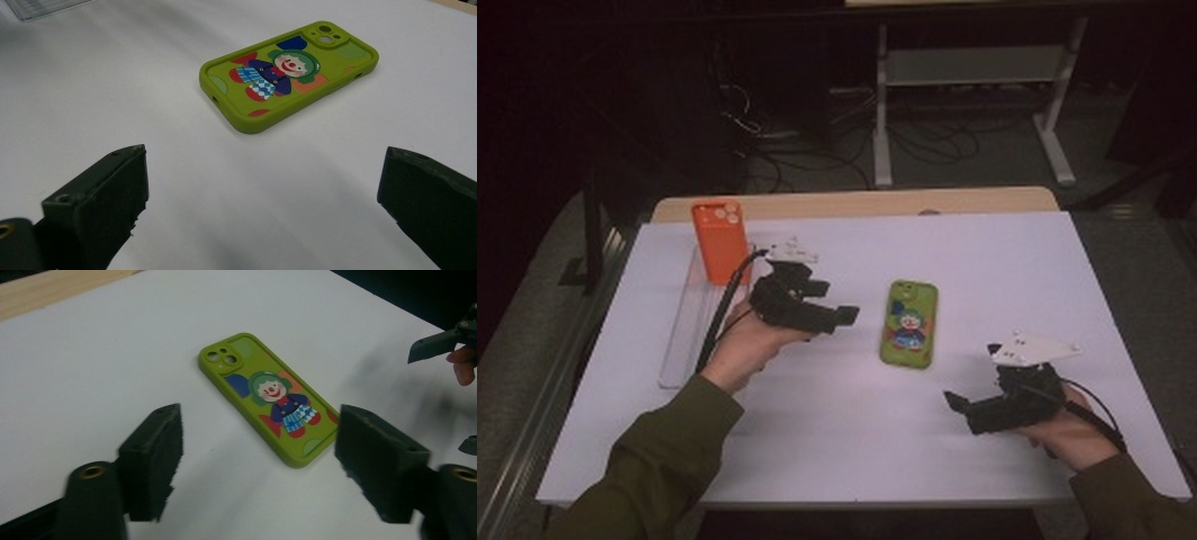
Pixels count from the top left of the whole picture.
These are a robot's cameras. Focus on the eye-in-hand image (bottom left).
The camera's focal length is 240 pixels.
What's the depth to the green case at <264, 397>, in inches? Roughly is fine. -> 9
